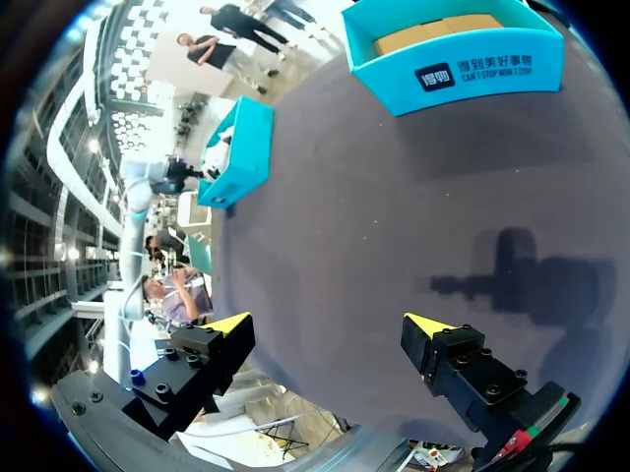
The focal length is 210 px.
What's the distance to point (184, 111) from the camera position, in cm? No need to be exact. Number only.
439
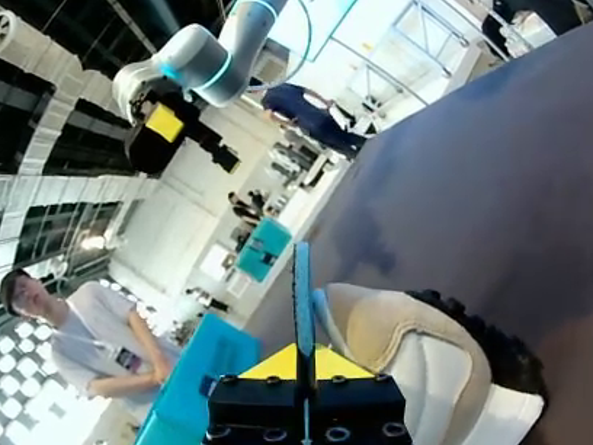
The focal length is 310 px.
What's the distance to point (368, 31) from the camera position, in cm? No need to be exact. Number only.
287
